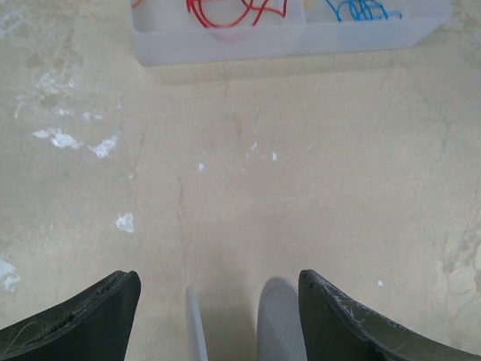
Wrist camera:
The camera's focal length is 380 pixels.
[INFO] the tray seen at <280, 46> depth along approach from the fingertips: 0.270 m
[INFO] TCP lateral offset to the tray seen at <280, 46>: Right: 0.049 m
